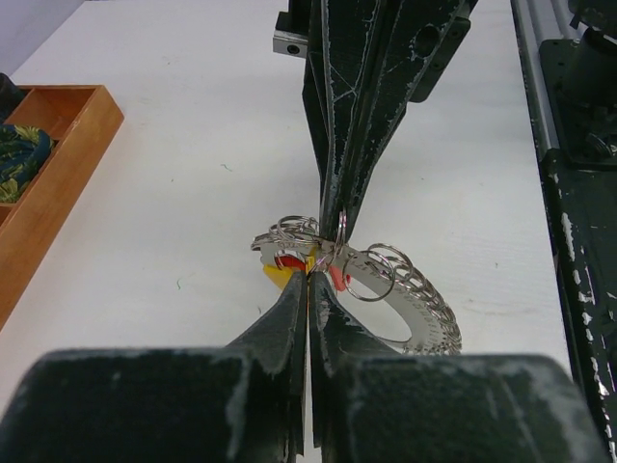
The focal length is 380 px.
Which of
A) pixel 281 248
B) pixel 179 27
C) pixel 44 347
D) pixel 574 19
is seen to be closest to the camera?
pixel 281 248

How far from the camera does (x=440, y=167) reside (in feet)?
1.20

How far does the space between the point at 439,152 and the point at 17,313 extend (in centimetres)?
41.5

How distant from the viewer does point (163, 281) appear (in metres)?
0.33

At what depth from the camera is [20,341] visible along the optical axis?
1.015ft

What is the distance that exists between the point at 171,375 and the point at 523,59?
540 mm

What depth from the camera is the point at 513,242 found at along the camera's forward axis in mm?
313

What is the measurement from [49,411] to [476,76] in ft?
1.62

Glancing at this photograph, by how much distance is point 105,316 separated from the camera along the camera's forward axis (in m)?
0.31

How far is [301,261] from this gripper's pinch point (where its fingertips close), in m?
0.01

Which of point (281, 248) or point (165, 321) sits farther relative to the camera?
point (165, 321)

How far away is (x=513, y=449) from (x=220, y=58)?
562mm

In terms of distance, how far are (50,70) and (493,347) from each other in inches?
26.01

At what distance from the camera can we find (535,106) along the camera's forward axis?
15.71 inches

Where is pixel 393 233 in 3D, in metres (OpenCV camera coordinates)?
(0.069, 0.003, 0.329)

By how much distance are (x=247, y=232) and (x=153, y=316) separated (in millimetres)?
106

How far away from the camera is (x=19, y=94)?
0.42m

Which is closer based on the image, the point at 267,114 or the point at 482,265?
the point at 482,265

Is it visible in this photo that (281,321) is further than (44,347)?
No

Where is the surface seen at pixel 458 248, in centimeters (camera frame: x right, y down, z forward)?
(12.1, 1.5, 31.5)

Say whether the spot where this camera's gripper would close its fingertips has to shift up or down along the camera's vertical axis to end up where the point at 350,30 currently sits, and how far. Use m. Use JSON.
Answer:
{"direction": "up", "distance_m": 0.082}

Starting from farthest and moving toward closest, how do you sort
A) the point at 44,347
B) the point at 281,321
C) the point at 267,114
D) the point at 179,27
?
the point at 179,27
the point at 267,114
the point at 44,347
the point at 281,321

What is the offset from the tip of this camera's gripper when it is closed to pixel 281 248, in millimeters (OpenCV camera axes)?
(-12, -12, 15)

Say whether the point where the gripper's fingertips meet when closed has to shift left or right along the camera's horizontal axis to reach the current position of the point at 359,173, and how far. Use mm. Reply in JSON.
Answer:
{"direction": "right", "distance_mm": 19}

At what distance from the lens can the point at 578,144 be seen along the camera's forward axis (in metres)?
0.35

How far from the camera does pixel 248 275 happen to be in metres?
0.32

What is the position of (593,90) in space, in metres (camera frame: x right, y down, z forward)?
(0.264, -0.133, 0.352)
